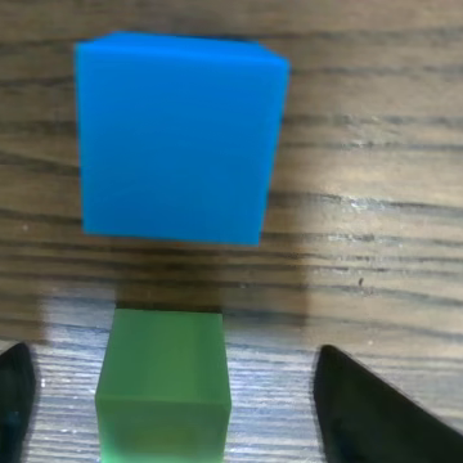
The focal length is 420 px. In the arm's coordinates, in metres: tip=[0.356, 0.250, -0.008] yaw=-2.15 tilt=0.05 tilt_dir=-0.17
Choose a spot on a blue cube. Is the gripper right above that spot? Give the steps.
Blue cube: pixel (183, 135)
Spot straight below the gripper: (175, 365)
Offset right in the image: about 0.001 m
Offset up in the image: about 0.059 m
Image right, in the arm's axes = (cos(yaw), sin(yaw)) = (cos(-2.15), sin(-2.15)) = (-0.547, -0.837)
Image up, in the arm's axes = (-sin(yaw), cos(yaw)) = (0.837, -0.547)
Move = offset right * image right + offset up * image up = 0.001 * (-0.547, -0.837) + 0.059 * (0.837, -0.547) = (0.049, -0.033) m
New position = tip + move = (0.356, 0.250) + (0.049, -0.033) = (0.405, 0.217) m
Distance to move = sqrt(0.049^2 + (-0.033)^2) = 0.059 m
Lined up (within 0.02 m)? 0.059 >= 0.02, so no
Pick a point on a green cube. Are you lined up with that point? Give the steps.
Green cube: pixel (165, 385)
Spot straight below the gripper: (175, 365)
Offset right in the image: about -0.001 m
Offset up in the image: about 0.009 m, ignoring height (the point only appears below the landing spot because of the viewpoint)
Image right, in the arm's axes = (cos(yaw), sin(yaw)) = (cos(-2.15), sin(-2.15)) = (-0.547, -0.837)
Image up, in the arm's axes = (-sin(yaw), cos(yaw)) = (0.837, -0.547)
Move = offset right * image right + offset up * image up = -0.001 * (-0.547, -0.837) + 0.009 * (0.837, -0.547) = (0.008, -0.004) m
New position = tip + move = (0.356, 0.250) + (0.008, -0.004) = (0.364, 0.246) m
Distance to move = sqrt(0.008^2 + (-0.004)^2) = 0.009 m
Lined up (within 0.02 m)? 0.009 < 0.02, so yes
